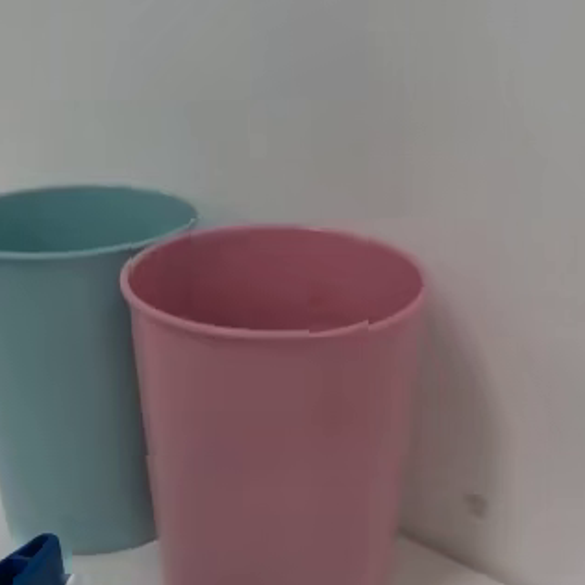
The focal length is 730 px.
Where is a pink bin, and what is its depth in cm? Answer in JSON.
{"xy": [274, 404], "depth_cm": 34.2}
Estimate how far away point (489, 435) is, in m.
0.467
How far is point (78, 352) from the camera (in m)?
0.425
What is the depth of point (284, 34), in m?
0.448
